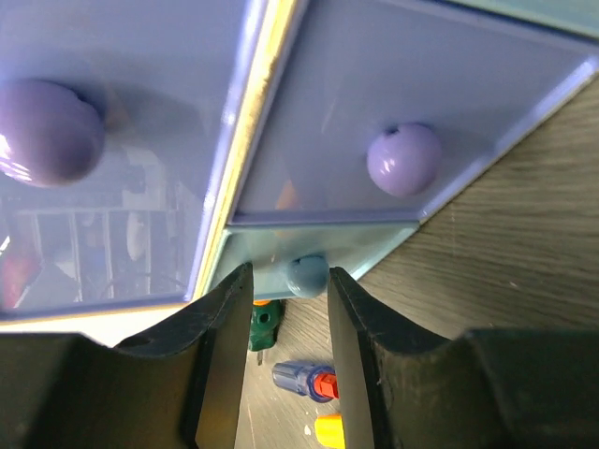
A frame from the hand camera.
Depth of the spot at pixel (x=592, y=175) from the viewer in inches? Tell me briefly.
3.5 inches from the camera.
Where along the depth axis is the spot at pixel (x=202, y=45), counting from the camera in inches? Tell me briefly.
It's about 2.5 inches away.
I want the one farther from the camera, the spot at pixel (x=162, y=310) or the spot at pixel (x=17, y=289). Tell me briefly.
The spot at pixel (x=162, y=310), it's more distant.
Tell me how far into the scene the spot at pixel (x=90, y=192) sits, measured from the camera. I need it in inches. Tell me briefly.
Roughly 3.6 inches from the viewpoint.
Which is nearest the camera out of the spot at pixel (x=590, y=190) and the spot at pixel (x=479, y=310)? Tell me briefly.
The spot at pixel (x=590, y=190) is closer.
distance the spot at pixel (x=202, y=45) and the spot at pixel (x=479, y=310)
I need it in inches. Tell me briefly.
~4.5 inches
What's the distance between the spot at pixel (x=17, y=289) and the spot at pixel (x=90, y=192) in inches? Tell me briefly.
approx 2.6 inches
